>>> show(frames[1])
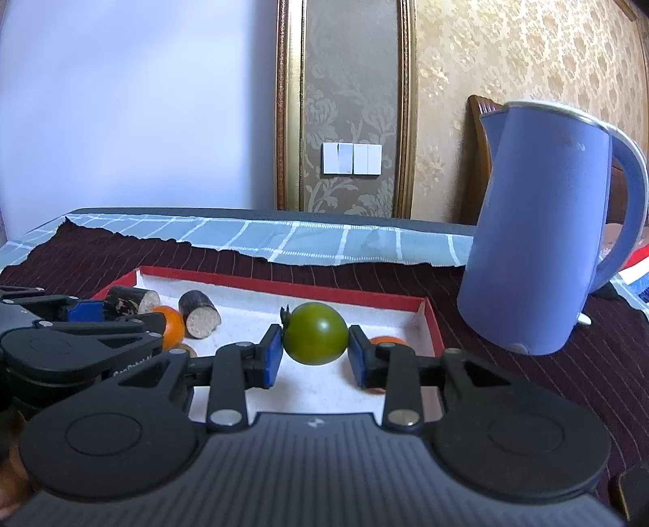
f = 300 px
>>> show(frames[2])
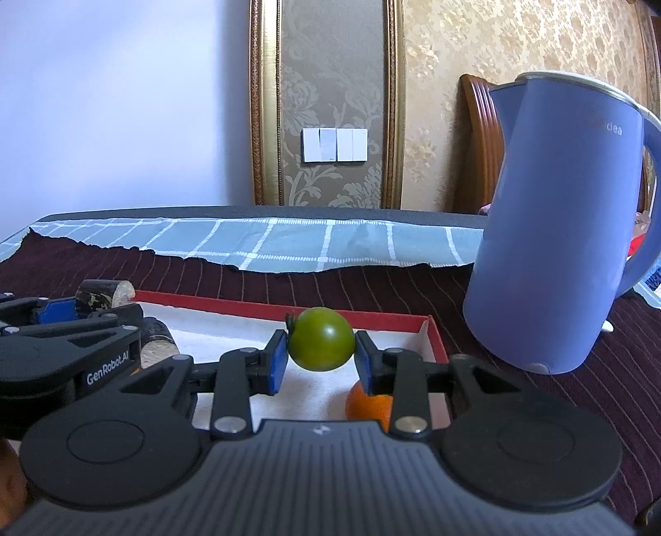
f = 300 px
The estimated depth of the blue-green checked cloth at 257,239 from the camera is 43.6 centimetres.
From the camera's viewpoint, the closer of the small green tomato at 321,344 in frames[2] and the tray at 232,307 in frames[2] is the small green tomato.
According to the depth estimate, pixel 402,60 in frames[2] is 69.4 centimetres from the camera.
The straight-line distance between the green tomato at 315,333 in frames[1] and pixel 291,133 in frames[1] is 74.5 centimetres.
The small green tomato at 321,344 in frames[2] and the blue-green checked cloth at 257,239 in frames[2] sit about 32.7 centimetres from each other.
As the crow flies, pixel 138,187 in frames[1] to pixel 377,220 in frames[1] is 78.9 centimetres.
